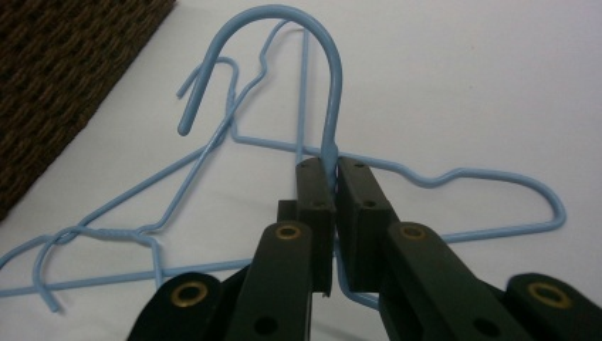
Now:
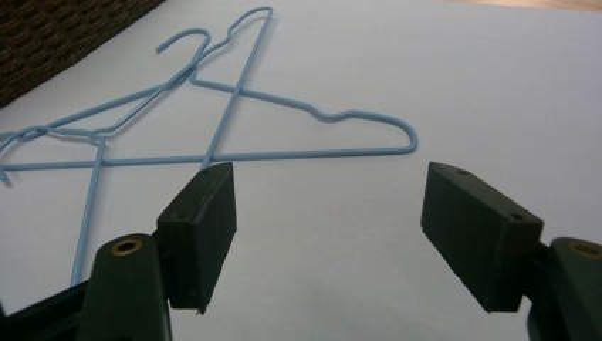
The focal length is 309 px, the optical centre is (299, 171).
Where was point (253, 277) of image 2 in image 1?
out of view
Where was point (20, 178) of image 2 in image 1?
[71, 300]
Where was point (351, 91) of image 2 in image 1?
[447, 135]
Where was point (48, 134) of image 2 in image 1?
[85, 233]
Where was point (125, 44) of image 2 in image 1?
[137, 89]
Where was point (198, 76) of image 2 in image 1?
[239, 129]
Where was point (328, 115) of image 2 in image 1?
[430, 179]
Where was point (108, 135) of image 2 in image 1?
[156, 231]
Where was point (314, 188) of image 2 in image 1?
hidden
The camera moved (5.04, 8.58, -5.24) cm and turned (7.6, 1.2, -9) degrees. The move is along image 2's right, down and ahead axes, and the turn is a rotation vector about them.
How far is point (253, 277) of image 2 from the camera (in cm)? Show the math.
Match in image 1: out of view, so can't triangulate
Depth by eye: about 17.5 cm
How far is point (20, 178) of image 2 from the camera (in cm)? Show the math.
Match in image 1: (71, 300)
Lens distortion: small
Without the rotation = (71, 300) rotated by (-7.6, -1.2, 9) degrees = (24, 312)
Disparity in y = 312 - 178 = 134 px
Pixels from centre = 312 - 171 = 141 px
Depth = (focal length * move down - pixels from centre * move ahead) / disparity = (309 * 8.58 - 141 * (-5.24)) / 134 = (2651.22 - (-738.84)) / 134 = 3390.06 / 134 = 25.3 cm
